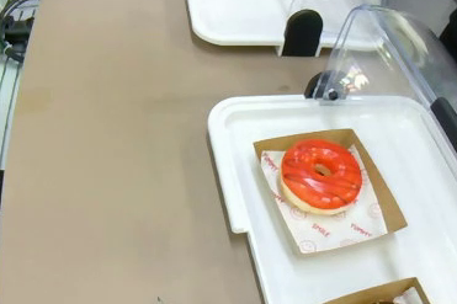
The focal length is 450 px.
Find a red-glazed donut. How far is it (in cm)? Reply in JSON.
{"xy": [320, 172], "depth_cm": 47.6}
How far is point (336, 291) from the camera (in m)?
0.433
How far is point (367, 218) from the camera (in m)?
0.484
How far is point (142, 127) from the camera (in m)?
0.506
